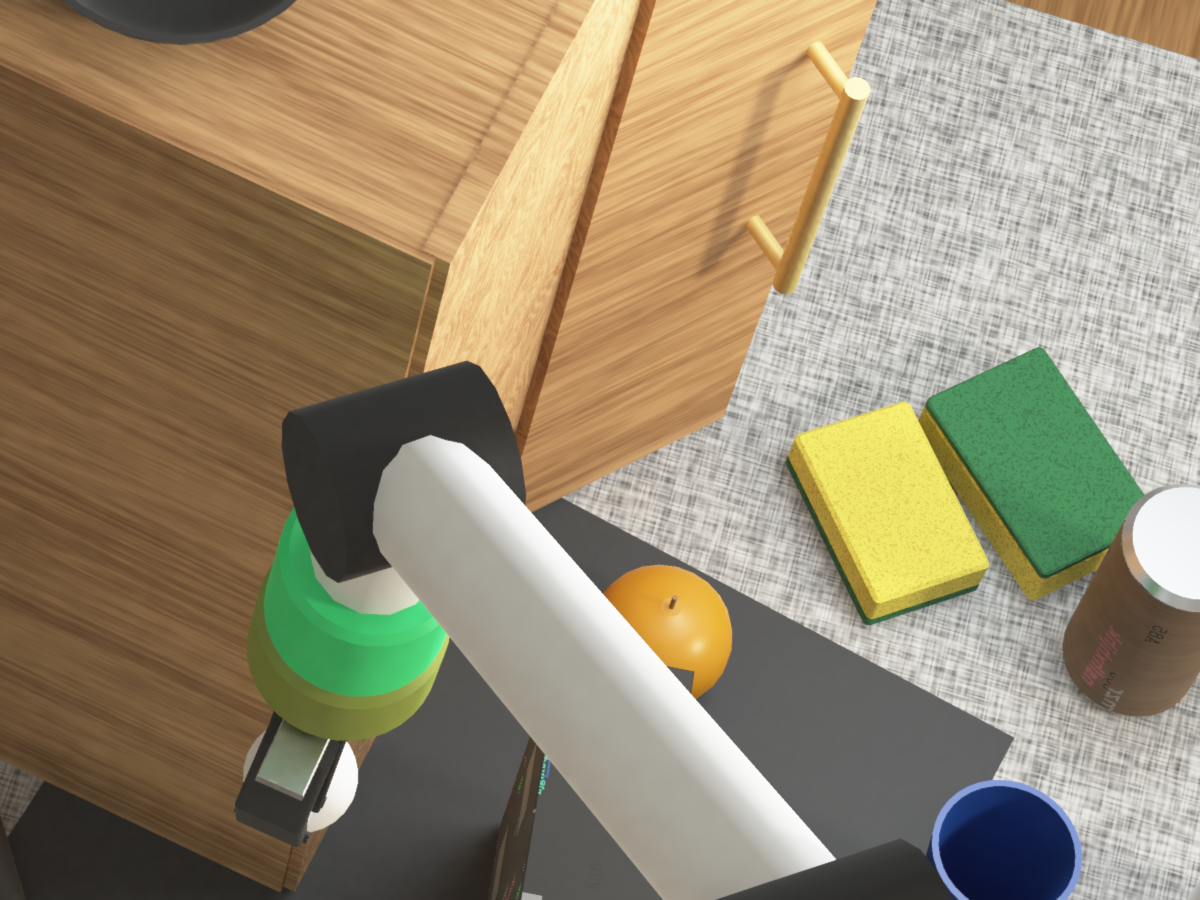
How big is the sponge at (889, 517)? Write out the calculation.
Physical span ≈ 9.9 cm
Edge pixels: (842, 420), (931, 604)
Apparent span = √((931 - 842)² + (604 - 420)²) = 204 px
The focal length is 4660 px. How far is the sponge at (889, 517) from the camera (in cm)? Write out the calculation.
Depth = focal length · physical span / apparent span = 4660 · 9.9 / 204 = 226.1 cm
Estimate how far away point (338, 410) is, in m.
1.467
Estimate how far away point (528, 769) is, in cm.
203.4
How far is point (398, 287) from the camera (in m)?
1.654
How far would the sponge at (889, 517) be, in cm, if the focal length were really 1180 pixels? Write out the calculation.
Depth = focal length · physical span / apparent span = 1180 · 9.9 / 204 = 57.3 cm
